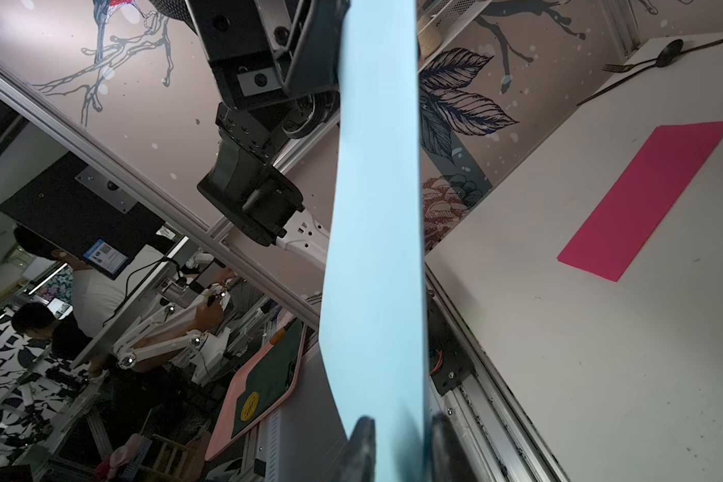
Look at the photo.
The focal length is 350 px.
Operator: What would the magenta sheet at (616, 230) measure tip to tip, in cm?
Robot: 29.8 centimeters
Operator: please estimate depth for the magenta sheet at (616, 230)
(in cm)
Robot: 54.0 centimeters
